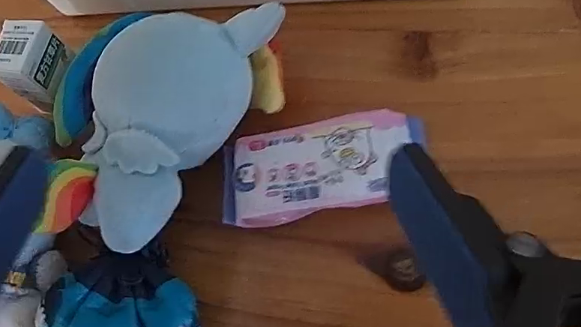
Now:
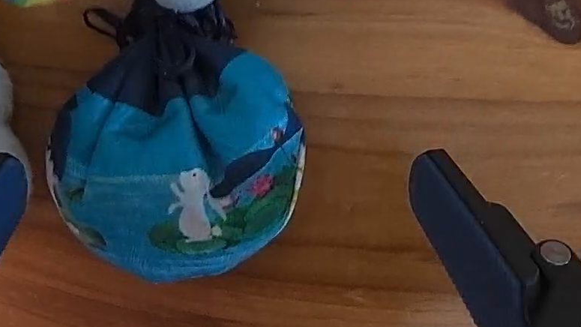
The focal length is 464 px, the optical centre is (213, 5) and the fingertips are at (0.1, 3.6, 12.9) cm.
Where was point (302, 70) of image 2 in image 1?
[207, 289]
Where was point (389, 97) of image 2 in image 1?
[259, 315]
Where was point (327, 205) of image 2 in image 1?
out of view
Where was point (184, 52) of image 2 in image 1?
[138, 272]
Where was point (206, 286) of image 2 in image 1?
out of view
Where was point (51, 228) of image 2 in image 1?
out of view
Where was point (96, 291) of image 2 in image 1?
out of view
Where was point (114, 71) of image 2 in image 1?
[92, 273]
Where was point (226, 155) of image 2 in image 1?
out of view
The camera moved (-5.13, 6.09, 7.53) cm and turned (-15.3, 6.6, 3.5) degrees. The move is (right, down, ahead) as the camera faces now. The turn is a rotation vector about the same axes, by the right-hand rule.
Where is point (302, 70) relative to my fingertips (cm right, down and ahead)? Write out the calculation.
Same point in image 1: (207, 289)
Lens distortion: large, but it has little effect on this depth
Without the rotation = (207, 289) rotated by (15.3, -6.6, -3.5) degrees = (169, 142)
Disparity in x = 169 - 302 = -133 px
Pixels from centre = 169 - 213 = -44 px
Depth = (focal length · move right - pixels from centre · move ahead) / disparity = (464 · (-5.13) - (-44) · 7.53) / (-133) = (-2380.32 - (-331.32)) / (-133) = -2049 / (-133) = 15.4 cm
Right of the camera = (x - centre x) · depth / focal length = (302 - 213) · 15.4 / 464 = 3.0 cm
Down from the camera = (y - centre y) · depth / focal length = (70 - 5) · 15.4 / 464 = 2.2 cm
Offset = (right, down, depth) - fingertips = (3.0, 2.2, 15.4) - (0.1, 3.6, 12.9) = (2.9, -1.4, 2.5) cm
Between the fingers? no
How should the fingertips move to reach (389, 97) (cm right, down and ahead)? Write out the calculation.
Same point in image 1: (259, 315)
Lens distortion: large, but it has little effect on this depth
Without the rotation = (259, 315) rotated by (15.3, -6.6, -3.5) degrees = (216, 157)
Disparity in x = 216 - 389 = -173 px
Pixels from centre = 216 - 213 = 3 px
Depth = (focal length · move right - pixels from centre · move ahead) / disparity = (464 · (-5.13) - 3 · 7.53) / (-173) = (-2380.32 - 22.59) / (-173) = -2402.91 / (-173) = 13.9 cm
Right of the camera ≈ 5.6 cm
Down from the camera ≈ 3.0 cm
Offset = (right, down, depth) - fingertips = (5.6, 3.0, 13.9) - (0.1, 3.6, 12.9) = (5.5, -0.6, 1.0) cm
Between the fingers? no
